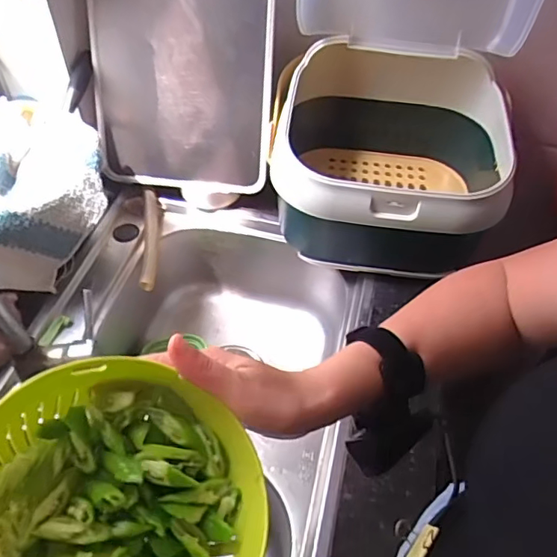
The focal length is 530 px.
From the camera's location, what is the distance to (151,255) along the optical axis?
0.764 metres

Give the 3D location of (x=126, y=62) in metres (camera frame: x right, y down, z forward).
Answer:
(-0.211, -0.301, 0.736)

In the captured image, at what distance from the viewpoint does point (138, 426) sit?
0.321m

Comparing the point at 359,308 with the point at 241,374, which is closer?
the point at 241,374

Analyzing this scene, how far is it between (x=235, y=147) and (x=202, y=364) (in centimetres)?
51.3

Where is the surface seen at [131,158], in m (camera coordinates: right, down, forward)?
(-0.218, -0.179, 0.788)

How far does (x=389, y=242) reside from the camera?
66.8 cm

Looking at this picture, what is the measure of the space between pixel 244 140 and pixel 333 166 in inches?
6.68

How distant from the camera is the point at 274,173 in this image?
66.6cm

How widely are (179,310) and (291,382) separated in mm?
580

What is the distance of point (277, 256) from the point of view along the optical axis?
85.9 cm

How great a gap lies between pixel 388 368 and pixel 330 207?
0.298 m

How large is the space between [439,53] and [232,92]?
286 millimetres

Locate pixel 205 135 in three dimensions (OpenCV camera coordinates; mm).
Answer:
(-107, -209, 770)

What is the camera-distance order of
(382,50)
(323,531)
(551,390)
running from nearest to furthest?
(551,390)
(323,531)
(382,50)

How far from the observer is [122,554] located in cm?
28.8

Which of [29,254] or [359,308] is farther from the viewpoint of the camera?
[359,308]

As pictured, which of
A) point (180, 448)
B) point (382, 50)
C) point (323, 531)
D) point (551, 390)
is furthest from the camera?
point (382, 50)

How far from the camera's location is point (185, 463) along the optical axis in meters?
0.318

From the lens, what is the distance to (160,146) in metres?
0.769

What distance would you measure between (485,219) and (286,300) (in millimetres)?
378

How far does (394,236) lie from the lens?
65.6cm
